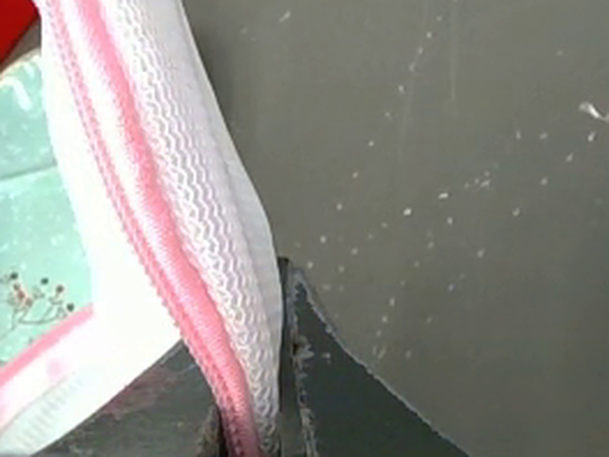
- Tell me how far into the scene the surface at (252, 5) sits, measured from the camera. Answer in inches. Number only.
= 17.7
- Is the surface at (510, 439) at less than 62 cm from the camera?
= Yes.
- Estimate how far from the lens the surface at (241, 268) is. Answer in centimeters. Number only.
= 9.3
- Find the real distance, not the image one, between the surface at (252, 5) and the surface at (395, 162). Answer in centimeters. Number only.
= 12.9
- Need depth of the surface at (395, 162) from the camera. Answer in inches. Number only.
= 14.9
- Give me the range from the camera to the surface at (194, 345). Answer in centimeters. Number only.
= 9.0
